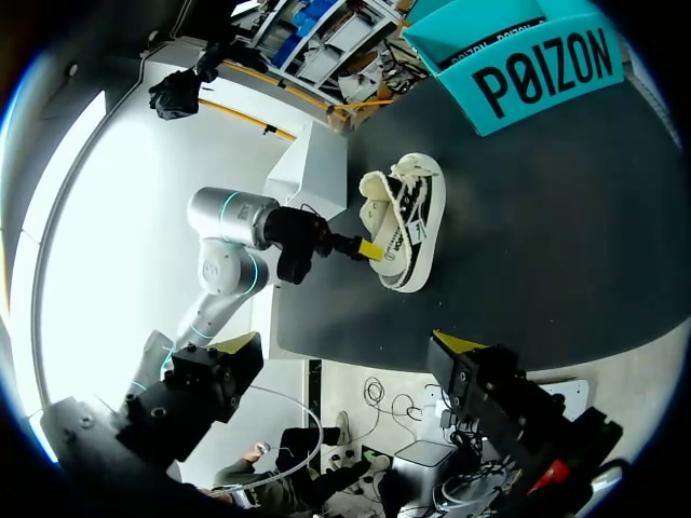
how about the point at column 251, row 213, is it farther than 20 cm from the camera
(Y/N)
Y
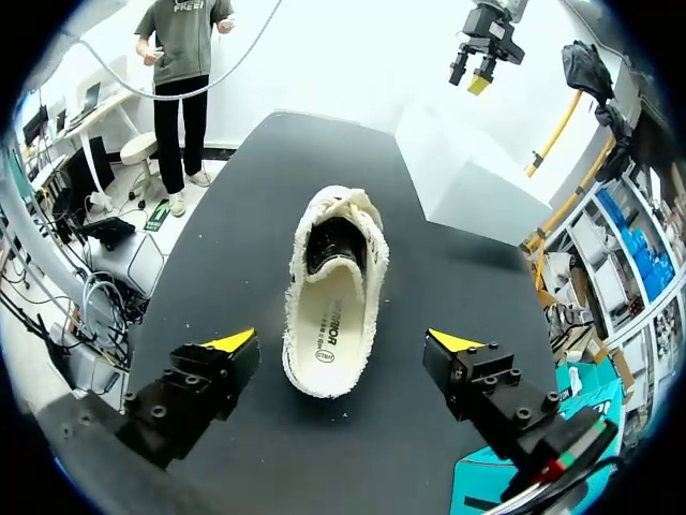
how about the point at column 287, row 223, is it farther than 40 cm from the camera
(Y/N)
N
